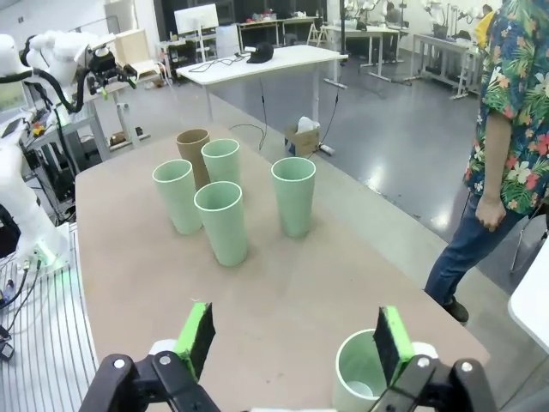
- lens-to-monitor at pixel (191, 19) distance: 464cm
- measured depth of the brown cup at pixel (191, 141): 80cm
- the green cup at pixel (298, 167) breadth: 7cm
- 3D dist the brown cup at pixel (191, 141) to the green cup at pixel (298, 167): 34cm
